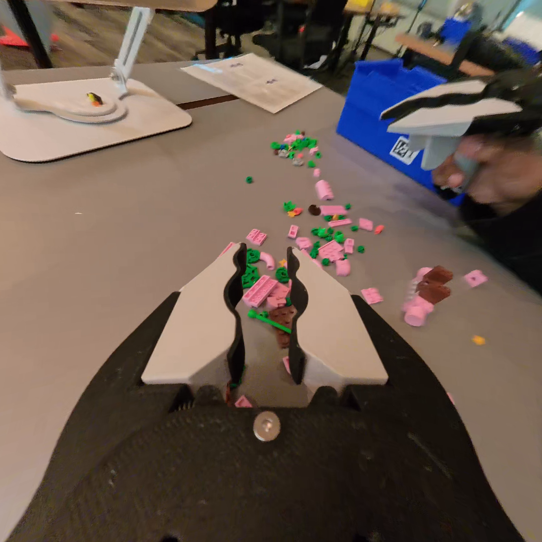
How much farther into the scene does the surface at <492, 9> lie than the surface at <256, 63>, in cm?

355.9

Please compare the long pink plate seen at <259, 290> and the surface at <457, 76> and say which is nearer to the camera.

long pink plate seen at <259, 290>

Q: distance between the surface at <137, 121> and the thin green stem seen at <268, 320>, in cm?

33.0

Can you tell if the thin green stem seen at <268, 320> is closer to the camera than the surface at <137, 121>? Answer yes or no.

Yes

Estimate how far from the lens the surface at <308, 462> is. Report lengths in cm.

4.5

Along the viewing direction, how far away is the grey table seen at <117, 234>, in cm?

20.7

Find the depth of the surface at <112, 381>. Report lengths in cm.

6.2

